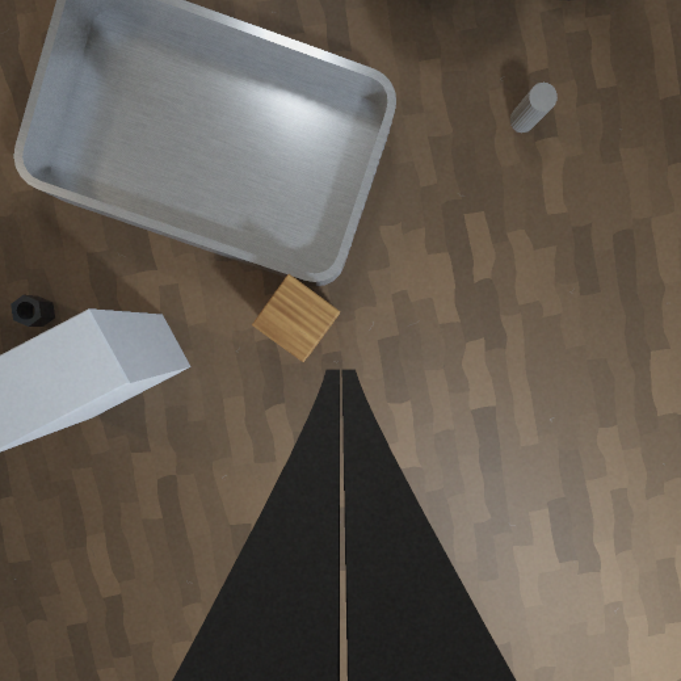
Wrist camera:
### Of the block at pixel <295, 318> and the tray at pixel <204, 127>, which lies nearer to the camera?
block

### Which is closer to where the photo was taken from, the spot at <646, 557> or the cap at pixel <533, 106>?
cap at pixel <533, 106>

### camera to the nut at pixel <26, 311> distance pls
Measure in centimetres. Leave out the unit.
26.4

